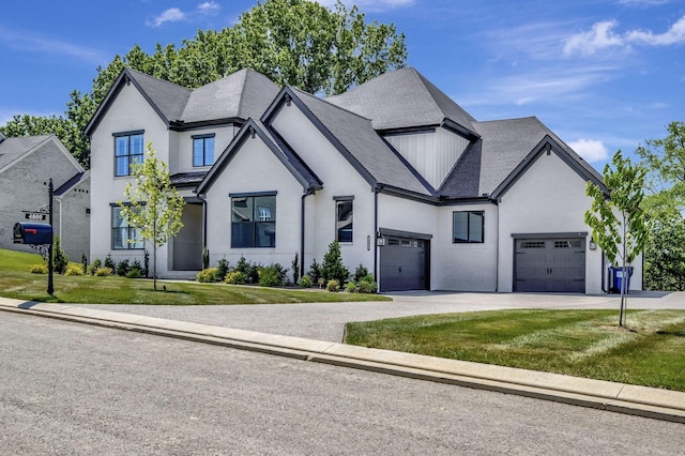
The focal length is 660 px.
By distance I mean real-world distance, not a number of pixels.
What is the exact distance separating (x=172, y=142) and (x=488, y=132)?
17280mm

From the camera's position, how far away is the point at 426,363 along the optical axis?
426 inches

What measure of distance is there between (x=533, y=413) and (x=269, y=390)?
3454 millimetres

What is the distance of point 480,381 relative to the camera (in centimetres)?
980

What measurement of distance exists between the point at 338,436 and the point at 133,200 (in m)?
18.1

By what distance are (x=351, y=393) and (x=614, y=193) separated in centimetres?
859

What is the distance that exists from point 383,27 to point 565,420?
169ft

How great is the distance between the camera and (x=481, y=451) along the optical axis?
6.67 meters

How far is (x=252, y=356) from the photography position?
450 inches

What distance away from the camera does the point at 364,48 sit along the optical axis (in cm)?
5594

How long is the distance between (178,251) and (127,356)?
2341 cm

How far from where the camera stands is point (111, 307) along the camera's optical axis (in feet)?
56.1

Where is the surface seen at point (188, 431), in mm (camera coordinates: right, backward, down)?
(-1603, -6906, 2129)

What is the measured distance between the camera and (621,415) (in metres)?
8.48

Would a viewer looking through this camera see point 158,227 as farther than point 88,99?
No

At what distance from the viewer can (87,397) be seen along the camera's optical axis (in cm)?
809

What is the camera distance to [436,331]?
1396 centimetres

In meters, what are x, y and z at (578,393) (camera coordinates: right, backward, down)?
(3.27, -9.18, 2.29)

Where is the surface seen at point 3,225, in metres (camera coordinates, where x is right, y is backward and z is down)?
(-21.57, -42.12, -0.17)

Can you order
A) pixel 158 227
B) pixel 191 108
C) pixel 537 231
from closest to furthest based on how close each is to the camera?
pixel 158 227 < pixel 537 231 < pixel 191 108

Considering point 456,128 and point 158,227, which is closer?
point 158,227

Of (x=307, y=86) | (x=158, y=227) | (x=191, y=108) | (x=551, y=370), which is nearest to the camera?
(x=551, y=370)

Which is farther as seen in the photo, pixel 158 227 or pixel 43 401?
pixel 158 227
